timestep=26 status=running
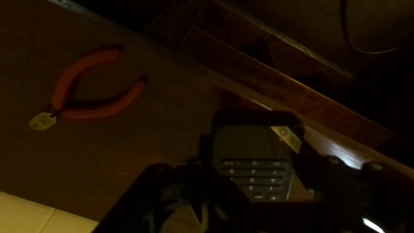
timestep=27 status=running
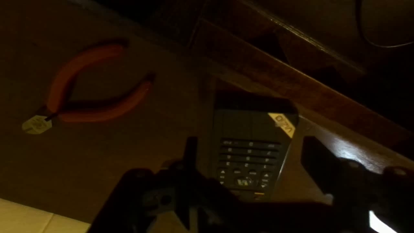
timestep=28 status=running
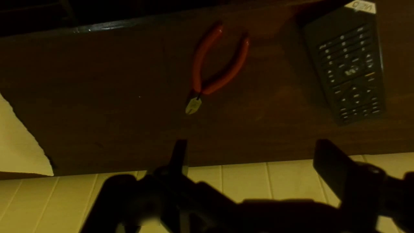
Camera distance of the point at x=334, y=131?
About 34.9 cm.

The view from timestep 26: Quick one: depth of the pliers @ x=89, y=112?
About 20.1 cm.

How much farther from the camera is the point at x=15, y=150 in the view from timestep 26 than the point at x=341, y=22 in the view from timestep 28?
6.0 cm.

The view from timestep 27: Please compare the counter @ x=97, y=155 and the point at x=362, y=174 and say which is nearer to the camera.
The point at x=362, y=174.

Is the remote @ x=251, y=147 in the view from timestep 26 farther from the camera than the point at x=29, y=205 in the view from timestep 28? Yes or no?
No.

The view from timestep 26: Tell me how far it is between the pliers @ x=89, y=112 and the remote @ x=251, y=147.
About 13.9 cm.

